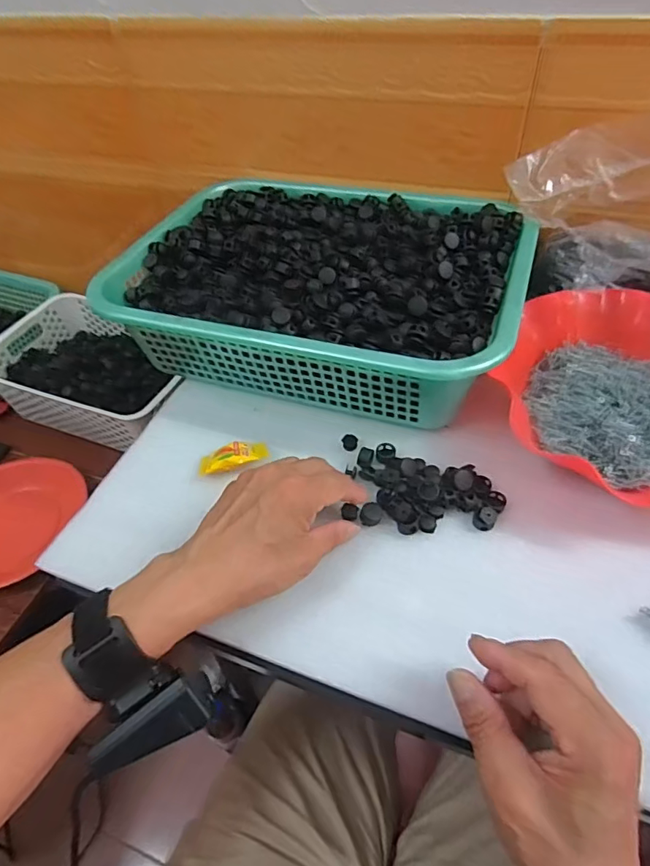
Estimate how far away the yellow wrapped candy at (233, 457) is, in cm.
44.6
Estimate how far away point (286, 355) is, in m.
0.49
